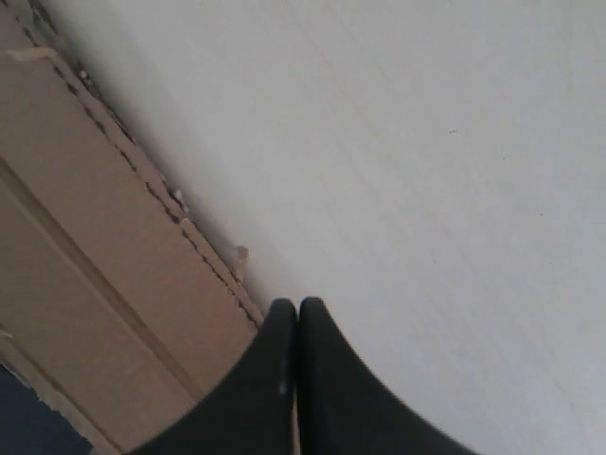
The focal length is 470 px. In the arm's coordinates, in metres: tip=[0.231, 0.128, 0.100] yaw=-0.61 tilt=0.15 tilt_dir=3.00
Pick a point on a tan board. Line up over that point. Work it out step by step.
Tan board: pixel (105, 275)
Spot straight below the gripper: (329, 181)
Gap right in the image ≈ -0.114 m
Gap up in the image ≈ -0.059 m
Image right, in the arm's axes = (cos(yaw), sin(yaw)) = (cos(-0.61), sin(-0.61)) = (0.820, -0.573)
Image up, in the arm's axes = (-sin(yaw), cos(yaw)) = (0.573, 0.820)
Move = gap right · image right + gap up · image up = -0.114 · (0.820, -0.573) + (-0.059) · (0.573, 0.820) = (-0.127, 0.017) m
Target = tip + move = (0.231, 0.128) + (-0.127, 0.017) = (0.104, 0.145) m
Distance to move = √((-0.127)² + 0.017²) = 0.128 m
Already lined up (within 0.02 m)? 0.128 ≥ 0.02, so no
